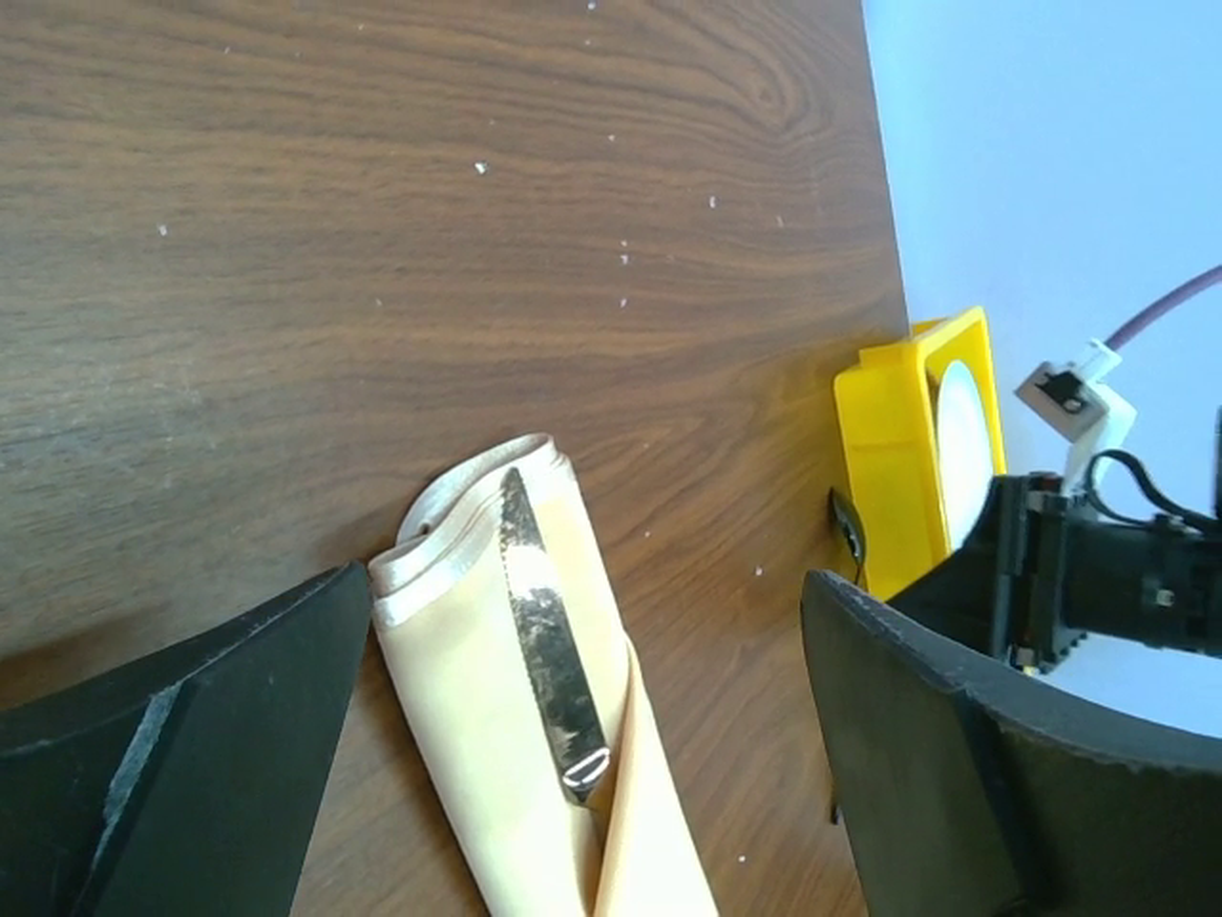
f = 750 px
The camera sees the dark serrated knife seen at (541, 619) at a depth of 243 mm.
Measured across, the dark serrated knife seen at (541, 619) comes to 18 mm.
